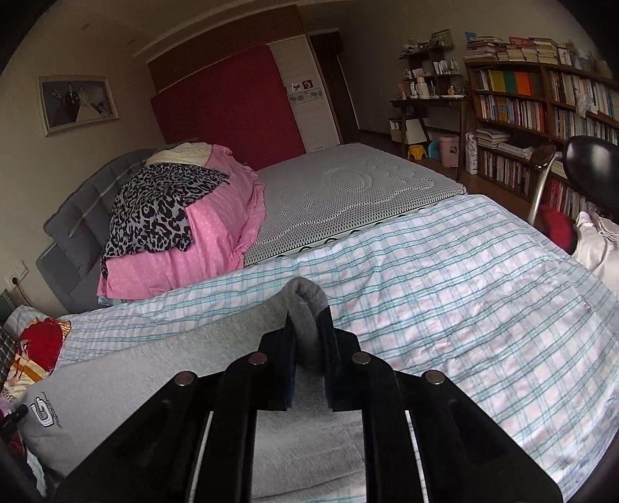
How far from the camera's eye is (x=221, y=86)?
2482 millimetres

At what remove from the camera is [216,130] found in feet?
9.158

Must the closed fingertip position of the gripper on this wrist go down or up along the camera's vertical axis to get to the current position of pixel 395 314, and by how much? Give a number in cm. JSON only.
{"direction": "down", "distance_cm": 4.7}

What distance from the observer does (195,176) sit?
1.023 metres

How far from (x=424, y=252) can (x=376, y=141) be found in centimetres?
400.3

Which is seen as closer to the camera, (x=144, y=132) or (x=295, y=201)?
(x=295, y=201)

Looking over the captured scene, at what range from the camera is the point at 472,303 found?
0.873 ft

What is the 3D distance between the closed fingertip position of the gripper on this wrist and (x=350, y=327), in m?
0.203

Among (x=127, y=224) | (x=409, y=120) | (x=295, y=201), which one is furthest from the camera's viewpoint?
(x=409, y=120)

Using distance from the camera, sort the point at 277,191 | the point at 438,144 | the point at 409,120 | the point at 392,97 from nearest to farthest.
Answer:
1. the point at 277,191
2. the point at 438,144
3. the point at 409,120
4. the point at 392,97

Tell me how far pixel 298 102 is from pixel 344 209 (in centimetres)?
283.6

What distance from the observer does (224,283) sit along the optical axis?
17.69 inches

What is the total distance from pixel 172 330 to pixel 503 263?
60.1 centimetres

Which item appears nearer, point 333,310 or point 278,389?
point 278,389

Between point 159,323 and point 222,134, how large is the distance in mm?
3115

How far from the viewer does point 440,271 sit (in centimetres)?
32.2

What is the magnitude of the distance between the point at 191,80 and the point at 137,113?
89.8 centimetres

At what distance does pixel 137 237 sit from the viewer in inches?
29.96

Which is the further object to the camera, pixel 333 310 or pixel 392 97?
pixel 392 97

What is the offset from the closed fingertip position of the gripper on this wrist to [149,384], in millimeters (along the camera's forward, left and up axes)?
(9, 127, -68)

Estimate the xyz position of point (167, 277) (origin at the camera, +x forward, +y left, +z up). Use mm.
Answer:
(843, 561, -97)

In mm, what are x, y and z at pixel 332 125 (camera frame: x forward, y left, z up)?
(3257, -400, 1947)

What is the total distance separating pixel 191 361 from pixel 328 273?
0.932 ft

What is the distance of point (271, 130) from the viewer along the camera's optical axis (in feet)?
9.421

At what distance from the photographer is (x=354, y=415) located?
12.7 centimetres

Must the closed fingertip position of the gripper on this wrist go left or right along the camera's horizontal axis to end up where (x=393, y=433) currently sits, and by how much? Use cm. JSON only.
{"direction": "right", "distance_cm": 2.1}

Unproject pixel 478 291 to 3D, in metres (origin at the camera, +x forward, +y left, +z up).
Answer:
(0.274, -0.246, -0.054)
